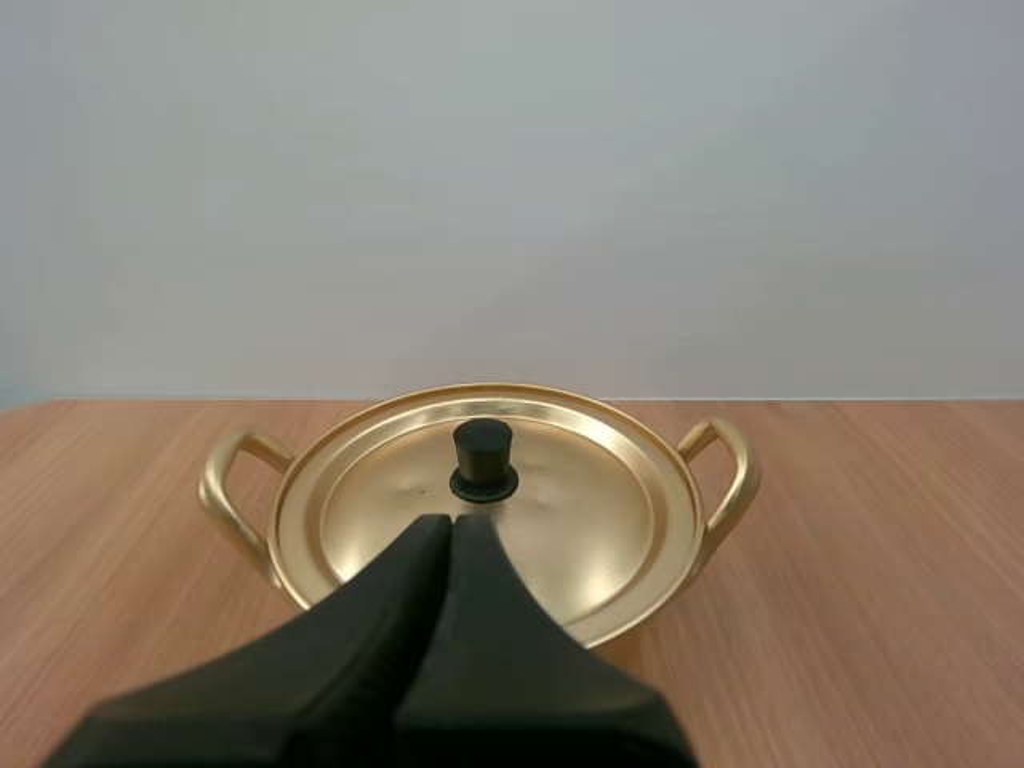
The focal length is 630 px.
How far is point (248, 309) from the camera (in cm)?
40.8
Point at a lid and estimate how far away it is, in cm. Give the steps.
Position in the image: (576, 504)
Edge pixels: (285, 477), (700, 535)
Size in the image = √((700 - 285)² + (535 - 477)²) = 419 px
True size ≈ 16.6 cm
Depth = focal length · true size / size in the image = 630 · 16.6 / 419 = 25.0 cm
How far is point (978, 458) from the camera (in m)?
0.40
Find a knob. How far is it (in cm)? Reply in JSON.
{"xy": [482, 461], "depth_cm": 23.3}
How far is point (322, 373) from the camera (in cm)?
43.4
